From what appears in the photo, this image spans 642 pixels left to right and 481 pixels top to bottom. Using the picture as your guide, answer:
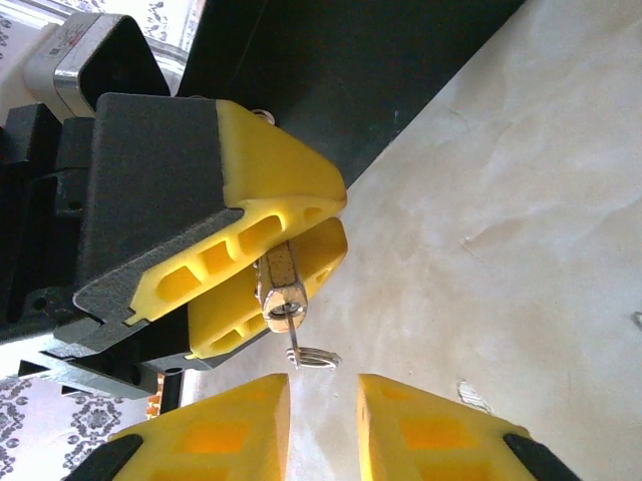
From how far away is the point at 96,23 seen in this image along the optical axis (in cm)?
13.9

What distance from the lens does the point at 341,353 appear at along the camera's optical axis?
17.4 cm

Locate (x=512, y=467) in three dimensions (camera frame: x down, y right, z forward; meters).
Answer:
(0.032, 0.027, 0.056)

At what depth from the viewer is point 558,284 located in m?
0.10

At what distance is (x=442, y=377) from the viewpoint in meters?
0.12

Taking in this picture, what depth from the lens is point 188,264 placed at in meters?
0.09

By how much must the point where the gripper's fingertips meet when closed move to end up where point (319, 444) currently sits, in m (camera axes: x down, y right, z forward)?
(0.055, -0.001, 0.084)

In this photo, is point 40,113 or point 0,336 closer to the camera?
point 0,336

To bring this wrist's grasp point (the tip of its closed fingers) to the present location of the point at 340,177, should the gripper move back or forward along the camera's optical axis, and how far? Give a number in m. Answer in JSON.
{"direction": "forward", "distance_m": 0.020}

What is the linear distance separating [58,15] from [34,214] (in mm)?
789

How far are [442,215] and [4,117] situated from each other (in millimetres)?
143

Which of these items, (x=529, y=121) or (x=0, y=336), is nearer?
(x=0, y=336)

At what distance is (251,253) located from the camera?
0.331 feet

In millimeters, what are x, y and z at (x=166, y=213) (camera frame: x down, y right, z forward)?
(-7, -33, 84)

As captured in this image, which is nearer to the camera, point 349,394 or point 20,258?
point 20,258

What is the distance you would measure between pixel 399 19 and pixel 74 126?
100 mm

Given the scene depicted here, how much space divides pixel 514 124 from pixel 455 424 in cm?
8.8

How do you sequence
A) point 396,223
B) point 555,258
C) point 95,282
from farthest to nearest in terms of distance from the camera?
1. point 396,223
2. point 555,258
3. point 95,282

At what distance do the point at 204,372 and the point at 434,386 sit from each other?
0.29 meters

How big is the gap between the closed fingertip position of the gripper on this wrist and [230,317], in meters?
0.05

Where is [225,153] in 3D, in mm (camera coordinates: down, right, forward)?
(-21, -23, 93)

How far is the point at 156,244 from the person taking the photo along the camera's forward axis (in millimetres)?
81

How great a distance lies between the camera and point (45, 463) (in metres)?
0.59

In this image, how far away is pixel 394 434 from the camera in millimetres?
65

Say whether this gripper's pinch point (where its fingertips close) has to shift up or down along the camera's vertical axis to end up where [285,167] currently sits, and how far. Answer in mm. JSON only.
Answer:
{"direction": "up", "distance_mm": 55}

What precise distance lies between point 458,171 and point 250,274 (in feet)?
0.25

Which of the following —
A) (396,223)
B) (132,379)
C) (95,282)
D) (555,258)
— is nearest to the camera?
(95,282)
